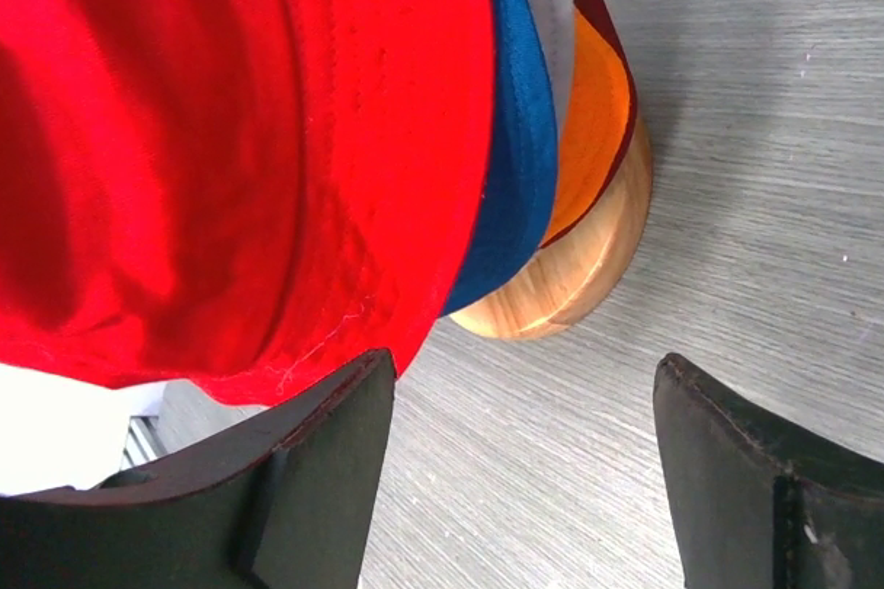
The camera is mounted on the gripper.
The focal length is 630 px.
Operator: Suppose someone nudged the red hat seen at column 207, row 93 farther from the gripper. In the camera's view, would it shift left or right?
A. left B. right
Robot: A
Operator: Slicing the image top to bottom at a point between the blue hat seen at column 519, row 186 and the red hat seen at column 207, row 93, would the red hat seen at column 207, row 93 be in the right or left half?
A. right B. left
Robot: B
